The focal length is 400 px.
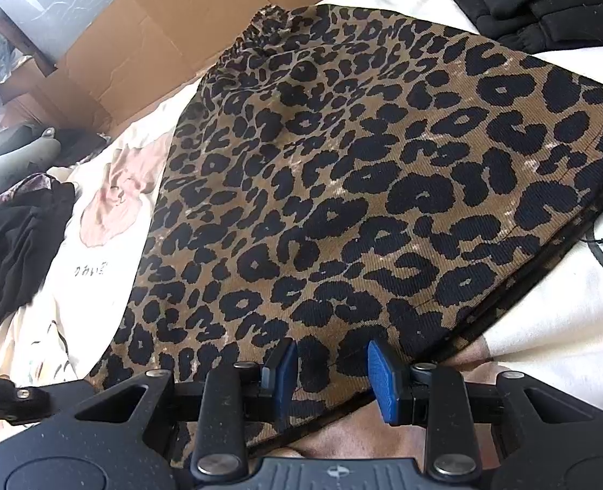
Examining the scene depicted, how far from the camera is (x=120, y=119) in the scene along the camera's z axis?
0.814 m

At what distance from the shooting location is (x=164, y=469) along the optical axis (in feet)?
0.180

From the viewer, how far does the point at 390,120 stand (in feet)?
0.717

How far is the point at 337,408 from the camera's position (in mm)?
152

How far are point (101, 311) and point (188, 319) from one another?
155mm

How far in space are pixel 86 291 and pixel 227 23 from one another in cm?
43.9

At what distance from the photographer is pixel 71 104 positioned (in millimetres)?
782

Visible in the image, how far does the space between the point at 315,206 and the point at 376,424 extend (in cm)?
11.9

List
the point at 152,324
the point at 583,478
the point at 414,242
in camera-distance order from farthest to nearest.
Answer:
the point at 152,324 → the point at 414,242 → the point at 583,478

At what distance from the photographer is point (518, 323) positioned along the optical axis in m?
0.134

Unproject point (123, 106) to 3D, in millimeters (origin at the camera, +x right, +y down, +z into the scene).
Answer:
(-391, -297, 777)

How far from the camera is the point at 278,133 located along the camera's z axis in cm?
29.2

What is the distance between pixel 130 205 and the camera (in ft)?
1.385

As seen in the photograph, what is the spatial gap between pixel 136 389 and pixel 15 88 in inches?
39.24

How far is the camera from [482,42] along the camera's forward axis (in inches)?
7.85

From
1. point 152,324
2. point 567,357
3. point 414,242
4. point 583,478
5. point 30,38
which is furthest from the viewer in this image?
point 30,38

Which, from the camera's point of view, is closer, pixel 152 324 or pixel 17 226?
pixel 152 324

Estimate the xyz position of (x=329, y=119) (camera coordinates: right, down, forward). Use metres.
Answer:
(0.018, -0.085, 0.265)

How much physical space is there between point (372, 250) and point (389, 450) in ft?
0.292

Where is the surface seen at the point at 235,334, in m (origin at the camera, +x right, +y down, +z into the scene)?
(-0.034, 0.045, 0.201)

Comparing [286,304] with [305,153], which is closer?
[286,304]

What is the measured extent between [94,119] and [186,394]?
0.927 m

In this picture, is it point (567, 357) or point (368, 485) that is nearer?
point (368, 485)
